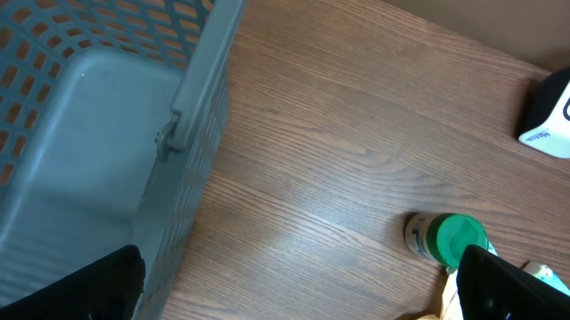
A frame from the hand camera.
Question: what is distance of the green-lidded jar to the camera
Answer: about 34.3 cm

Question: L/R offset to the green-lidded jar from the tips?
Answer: 18.4 cm right

